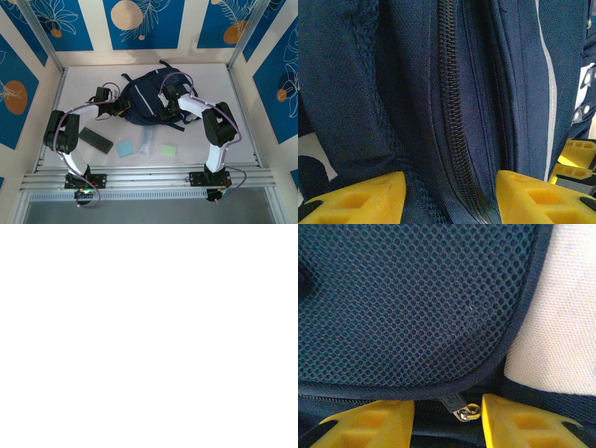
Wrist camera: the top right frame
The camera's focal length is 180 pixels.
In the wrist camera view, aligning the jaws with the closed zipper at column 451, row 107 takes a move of 0.1 cm to the right and 3.7 cm up.
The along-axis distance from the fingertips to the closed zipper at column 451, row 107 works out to 0.9 cm.
